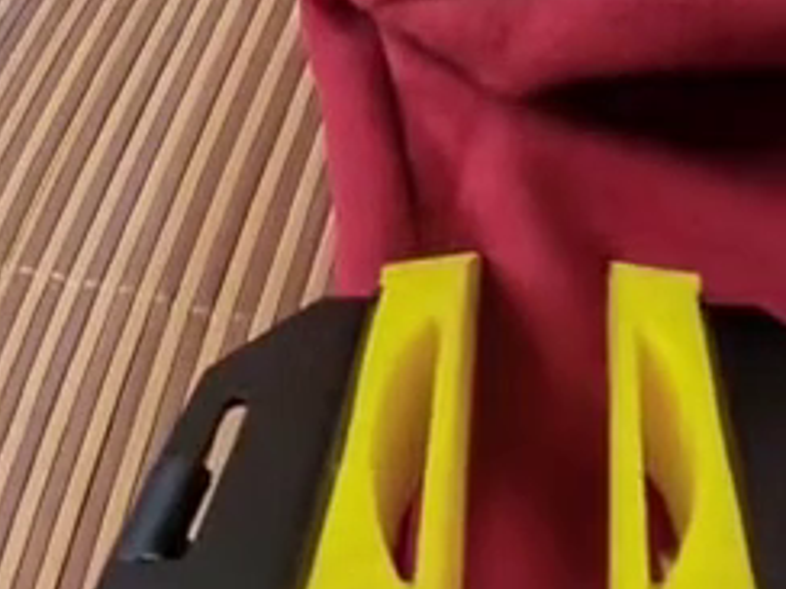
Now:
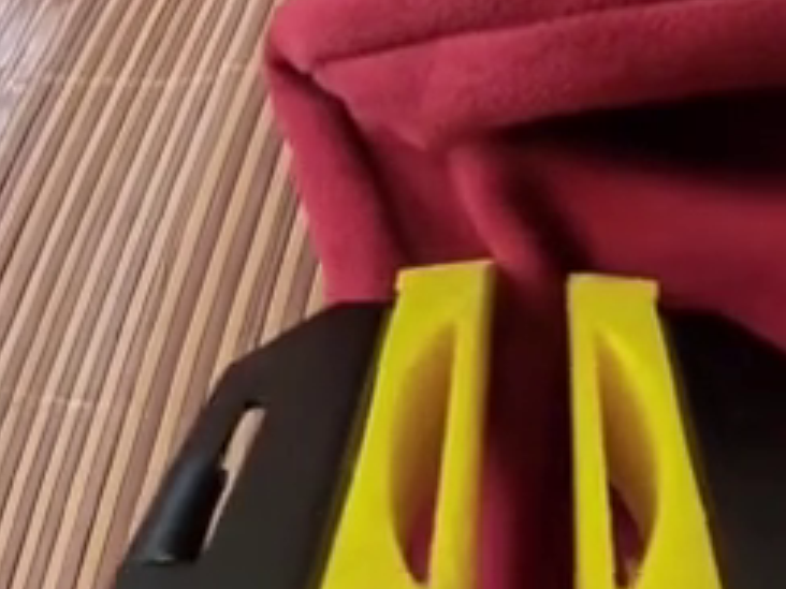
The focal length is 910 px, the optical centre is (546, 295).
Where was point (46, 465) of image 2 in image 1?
[194, 6]
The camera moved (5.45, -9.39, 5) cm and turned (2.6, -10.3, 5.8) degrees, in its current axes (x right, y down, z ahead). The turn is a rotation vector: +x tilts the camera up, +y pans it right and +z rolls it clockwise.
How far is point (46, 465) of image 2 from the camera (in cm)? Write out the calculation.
Same point in image 1: (194, 6)
Lens distortion: too large to triangulate
Estimated depth ~ 18.2 cm
